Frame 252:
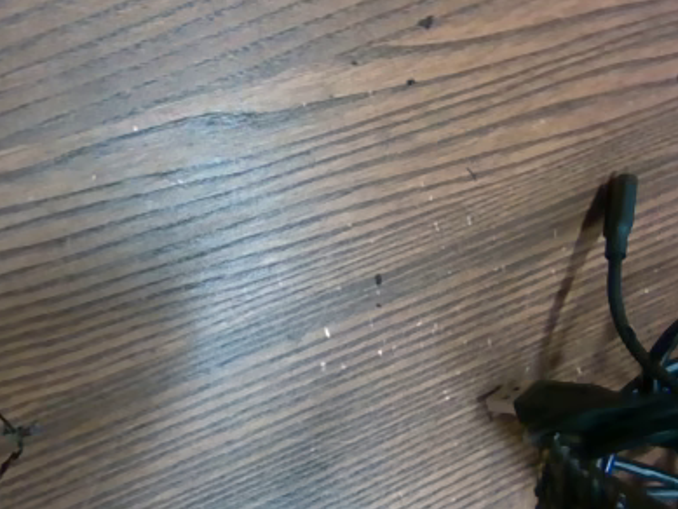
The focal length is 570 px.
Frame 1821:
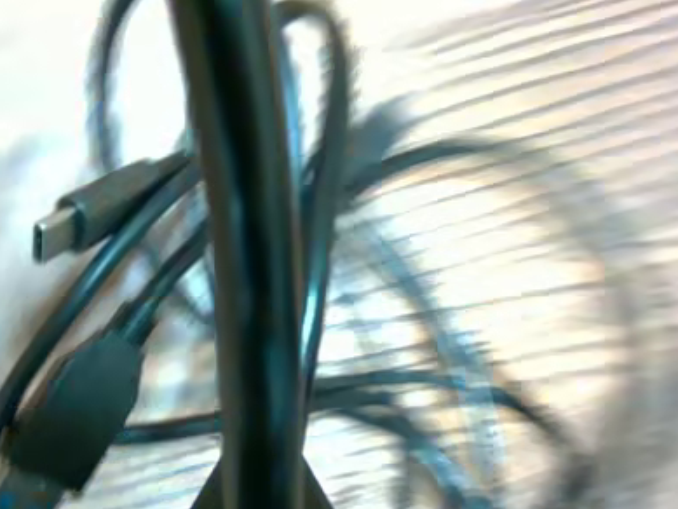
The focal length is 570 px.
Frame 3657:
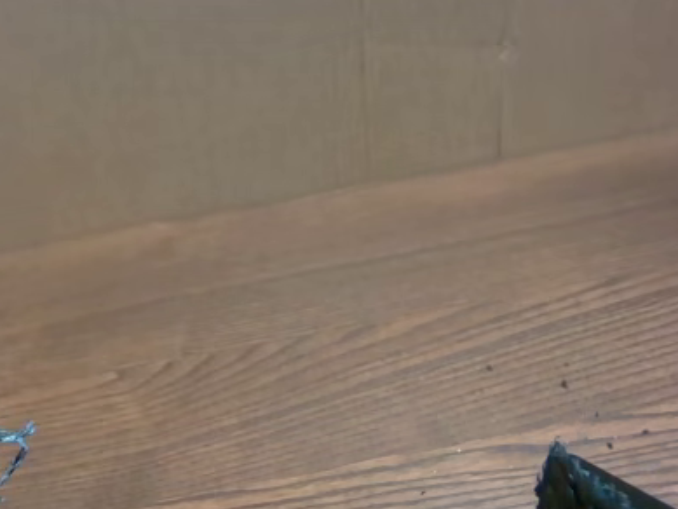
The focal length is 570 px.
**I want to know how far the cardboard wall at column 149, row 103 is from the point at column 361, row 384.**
approximately 36.1 centimeters

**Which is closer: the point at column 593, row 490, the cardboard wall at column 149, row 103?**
the point at column 593, row 490

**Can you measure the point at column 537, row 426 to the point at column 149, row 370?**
approximately 24.5 centimeters

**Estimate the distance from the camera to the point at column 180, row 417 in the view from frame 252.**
approximately 16.6 centimeters

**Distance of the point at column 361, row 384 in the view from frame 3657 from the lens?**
approximately 35.0 centimeters

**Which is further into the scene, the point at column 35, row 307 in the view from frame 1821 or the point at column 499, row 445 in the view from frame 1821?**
the point at column 499, row 445 in the view from frame 1821

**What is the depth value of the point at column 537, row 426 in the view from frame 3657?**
approximately 31.0 centimeters

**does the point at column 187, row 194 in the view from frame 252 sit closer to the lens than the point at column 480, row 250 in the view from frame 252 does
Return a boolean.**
true

